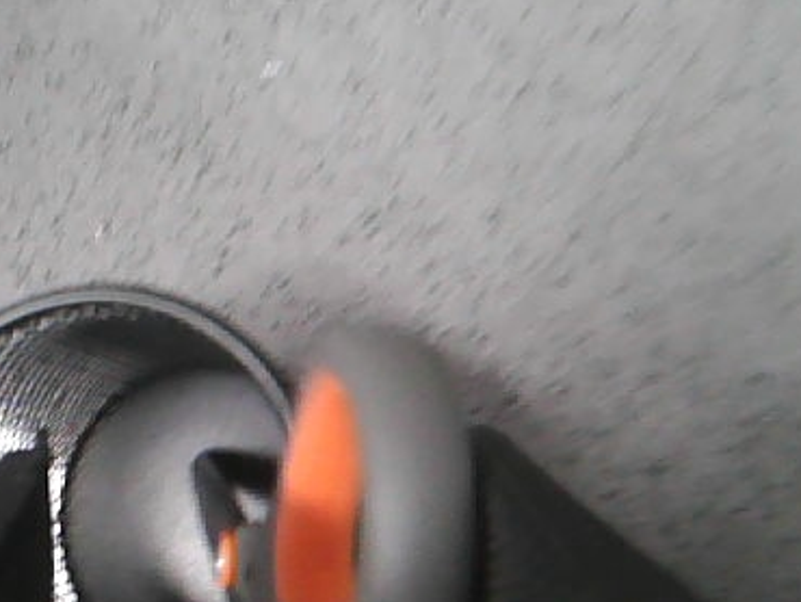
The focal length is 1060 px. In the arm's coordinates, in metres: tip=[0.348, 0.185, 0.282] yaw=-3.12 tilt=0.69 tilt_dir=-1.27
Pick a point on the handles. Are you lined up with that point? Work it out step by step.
Handles: pixel (386, 490)
Going straight down, the gripper lands at: (265, 518)
Error right in the picture ≈ 0.015 m
Error up in the picture ≈ 0.002 m
Picture right, in the arm's axes = (cos(yaw), sin(yaw)) = (cos(-3.12), sin(-3.12)) = (-1.000, -0.022)
Picture up, in the arm's axes = (-sin(yaw), cos(yaw)) = (0.022, -1.000)
Move = error right * picture right + error up * picture up = 0.015 * (-1.000, -0.022) + 0.002 * (0.022, -1.000) = (-0.015, -0.002) m
New position = tip + move = (0.348, 0.185) + (-0.015, -0.002) = (0.333, 0.183) m
Distance to move = sqrt((-0.015)^2 + (-0.002)^2) = 0.015 m
Lined up (within 0.02 m)? 0.015 < 0.02, so yes
